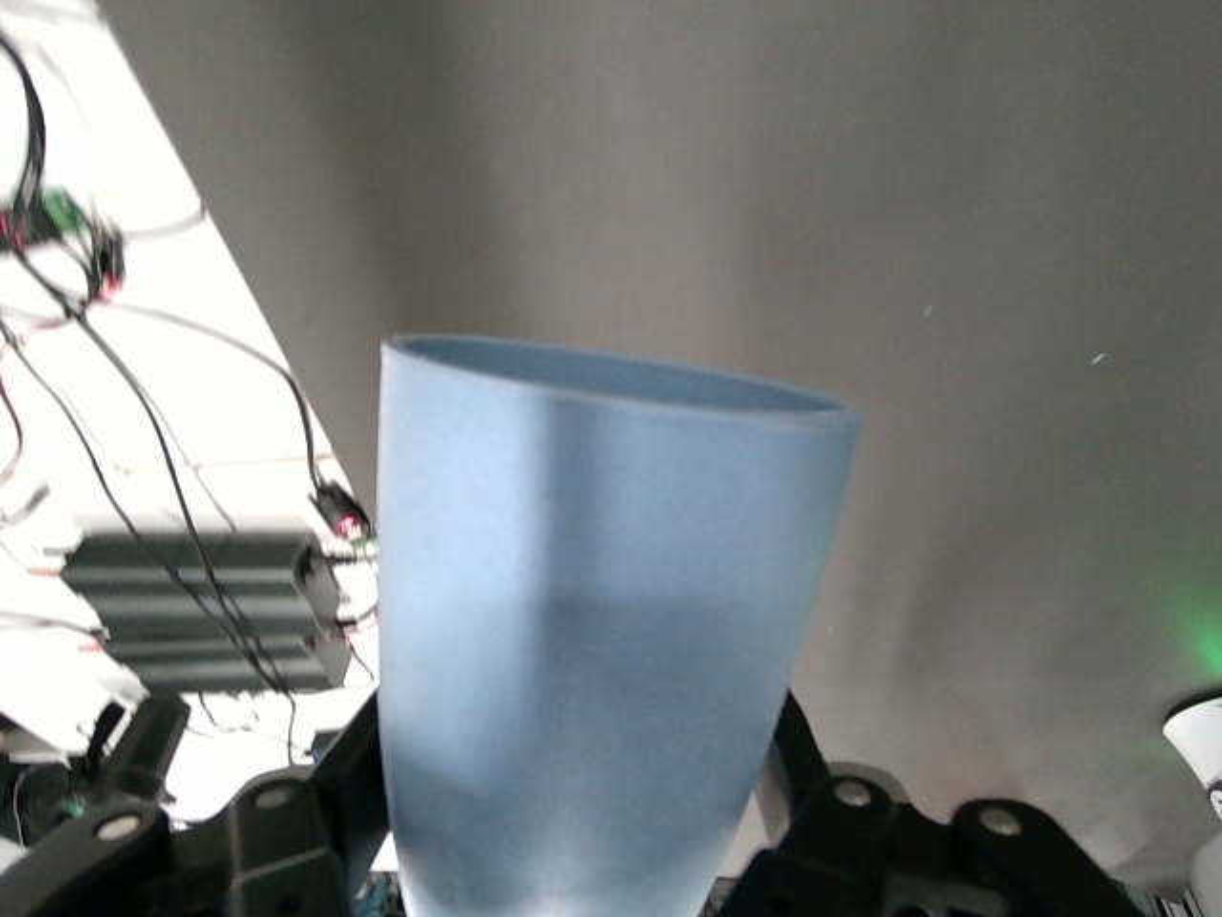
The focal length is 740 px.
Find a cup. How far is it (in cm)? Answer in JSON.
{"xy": [602, 612], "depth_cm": 9.5}
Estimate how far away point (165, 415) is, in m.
0.639
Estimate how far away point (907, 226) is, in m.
0.492
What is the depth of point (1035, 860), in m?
0.094
